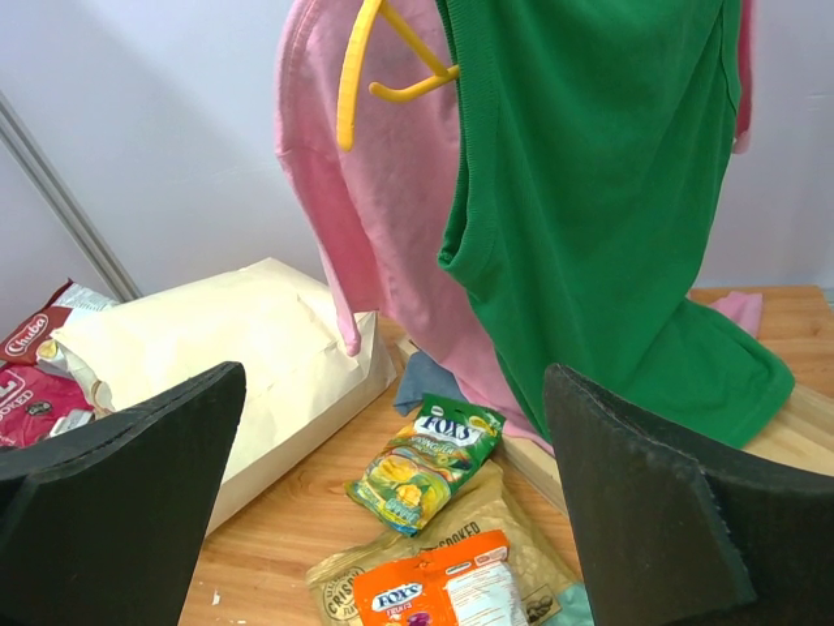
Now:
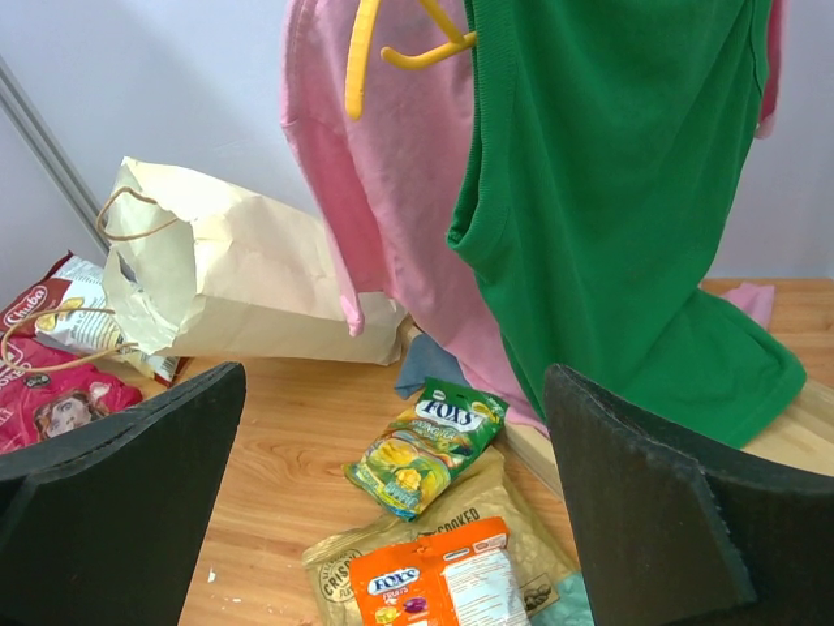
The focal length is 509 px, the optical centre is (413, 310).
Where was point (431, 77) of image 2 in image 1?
[419, 105]
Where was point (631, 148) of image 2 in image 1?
[612, 167]
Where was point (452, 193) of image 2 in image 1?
[443, 214]
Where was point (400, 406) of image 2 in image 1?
[399, 423]
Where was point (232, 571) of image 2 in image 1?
[236, 593]
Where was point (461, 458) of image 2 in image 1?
[461, 472]
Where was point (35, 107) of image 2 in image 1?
[35, 139]
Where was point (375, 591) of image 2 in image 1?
[379, 607]
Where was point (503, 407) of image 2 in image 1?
[500, 421]
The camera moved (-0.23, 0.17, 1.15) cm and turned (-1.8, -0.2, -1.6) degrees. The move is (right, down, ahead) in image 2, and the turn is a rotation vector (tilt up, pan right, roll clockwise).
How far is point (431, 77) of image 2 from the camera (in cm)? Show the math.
Match in image 1: (419, 105)
Lens distortion: small
With the camera's turn undone = (419, 105) rotated by (1.8, 0.2, 1.6) degrees = (427, 86)
Parallax in y = 86 - 77 = 9 px, too small to triangulate
Depth ≈ 37.5 cm
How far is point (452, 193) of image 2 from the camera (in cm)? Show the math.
Match in image 1: (443, 214)
Lens distortion: small
With the camera's turn undone = (443, 214) rotated by (1.8, 0.2, 1.6) degrees = (448, 198)
Parallax in y = 198 - 193 = 5 px, too small to triangulate
Depth ≈ 41.1 cm
